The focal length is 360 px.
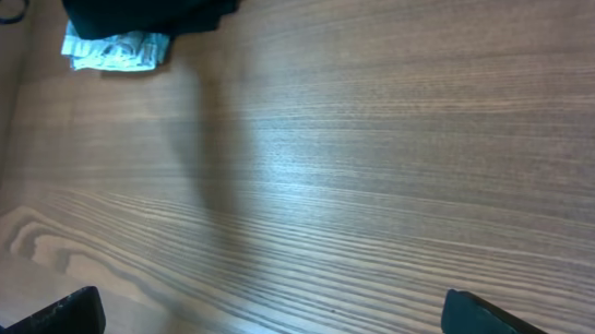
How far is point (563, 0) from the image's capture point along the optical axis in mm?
311

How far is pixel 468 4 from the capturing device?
1.138ft

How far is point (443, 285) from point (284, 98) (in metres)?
0.262

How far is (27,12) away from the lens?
801 millimetres

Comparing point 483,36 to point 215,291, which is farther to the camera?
point 215,291

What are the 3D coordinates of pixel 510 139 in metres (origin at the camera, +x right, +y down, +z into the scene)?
(0.182, -0.024, 0.311)

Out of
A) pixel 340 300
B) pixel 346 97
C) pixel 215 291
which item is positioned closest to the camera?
pixel 340 300

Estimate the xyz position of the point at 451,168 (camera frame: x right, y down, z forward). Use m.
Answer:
(0.140, 0.002, 0.329)

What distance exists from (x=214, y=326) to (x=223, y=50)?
364 millimetres

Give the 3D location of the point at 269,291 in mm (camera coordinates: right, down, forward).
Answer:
(-32, 141, 394)

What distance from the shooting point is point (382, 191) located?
35.5 cm

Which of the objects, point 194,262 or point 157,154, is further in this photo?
point 157,154

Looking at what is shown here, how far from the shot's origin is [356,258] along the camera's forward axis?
35.5cm

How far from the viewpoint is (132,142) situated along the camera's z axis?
55.4 cm

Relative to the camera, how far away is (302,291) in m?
0.376

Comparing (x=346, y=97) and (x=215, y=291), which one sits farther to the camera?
(x=215, y=291)

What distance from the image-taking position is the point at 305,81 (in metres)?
0.420

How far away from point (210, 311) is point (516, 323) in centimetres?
41.3

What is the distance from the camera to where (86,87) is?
25.48 inches

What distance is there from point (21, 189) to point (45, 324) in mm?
830

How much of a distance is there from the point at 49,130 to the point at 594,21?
83.8 cm

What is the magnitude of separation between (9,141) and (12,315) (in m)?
0.384

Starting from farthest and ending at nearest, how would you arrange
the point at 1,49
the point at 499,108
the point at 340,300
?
the point at 1,49
the point at 340,300
the point at 499,108
